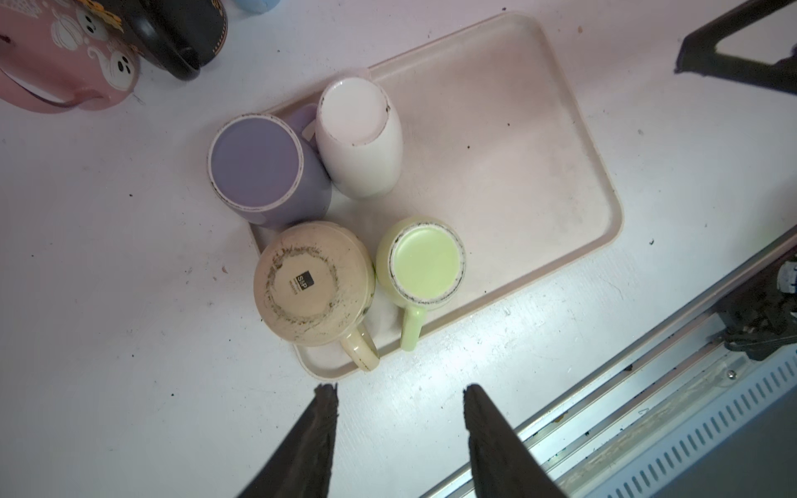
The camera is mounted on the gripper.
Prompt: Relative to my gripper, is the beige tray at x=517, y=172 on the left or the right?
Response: right

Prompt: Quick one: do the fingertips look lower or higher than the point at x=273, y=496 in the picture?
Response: higher

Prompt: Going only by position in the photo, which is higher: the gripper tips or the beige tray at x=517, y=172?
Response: the beige tray at x=517, y=172

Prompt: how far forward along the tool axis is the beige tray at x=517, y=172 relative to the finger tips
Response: 253 millimetres

